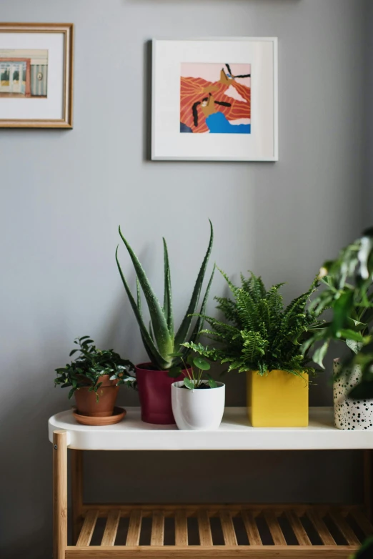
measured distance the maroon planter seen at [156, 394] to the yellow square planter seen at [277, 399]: 0.9 ft.
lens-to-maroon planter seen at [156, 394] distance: 5.8 ft.
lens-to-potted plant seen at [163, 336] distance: 5.8 ft.
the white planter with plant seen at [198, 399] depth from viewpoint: 5.5 ft.
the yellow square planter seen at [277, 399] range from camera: 5.7 ft.
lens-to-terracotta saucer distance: 5.8 ft.
